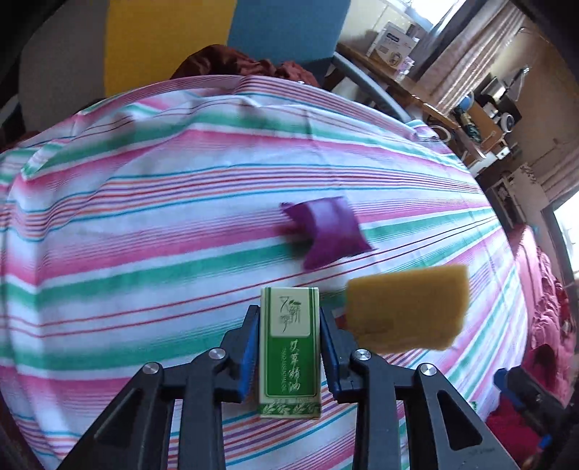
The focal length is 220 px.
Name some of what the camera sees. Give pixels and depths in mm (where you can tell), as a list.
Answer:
- striped cloth (144, 224): 130 mm
- wooden desk (405, 83)
- purple pouch (325, 231): 143 mm
- yellow sponge (405, 310)
- dark red garment (238, 61)

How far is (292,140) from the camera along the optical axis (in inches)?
8.40

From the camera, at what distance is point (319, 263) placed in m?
0.150

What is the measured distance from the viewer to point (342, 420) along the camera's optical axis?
121mm

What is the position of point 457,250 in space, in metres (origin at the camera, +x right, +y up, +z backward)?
(0.247, 0.003, -0.254)

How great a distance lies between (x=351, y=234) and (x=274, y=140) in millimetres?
129

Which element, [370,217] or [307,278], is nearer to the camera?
[307,278]

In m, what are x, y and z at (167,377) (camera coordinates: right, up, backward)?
(-0.045, -0.047, -0.065)

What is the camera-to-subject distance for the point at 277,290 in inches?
4.48

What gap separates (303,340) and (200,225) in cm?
10.2

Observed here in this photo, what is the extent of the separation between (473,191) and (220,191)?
1.948 ft

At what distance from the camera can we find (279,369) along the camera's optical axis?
0.311 ft

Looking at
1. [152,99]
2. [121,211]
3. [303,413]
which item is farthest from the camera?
[152,99]

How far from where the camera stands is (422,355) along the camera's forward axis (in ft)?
0.539

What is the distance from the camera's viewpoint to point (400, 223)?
8.76 inches

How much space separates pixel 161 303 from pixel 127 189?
0.092m

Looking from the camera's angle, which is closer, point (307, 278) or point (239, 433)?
point (239, 433)

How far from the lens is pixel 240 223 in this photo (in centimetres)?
15.7
